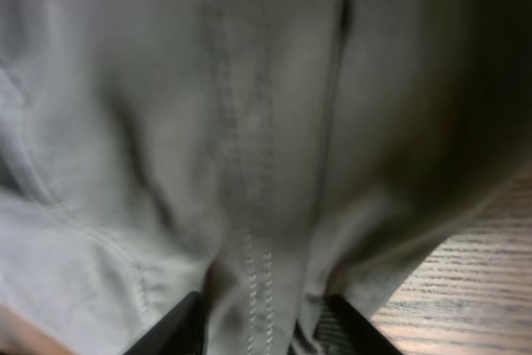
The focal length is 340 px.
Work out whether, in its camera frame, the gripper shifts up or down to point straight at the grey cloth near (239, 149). Up.
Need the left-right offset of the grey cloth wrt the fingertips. Left 0.6 cm.
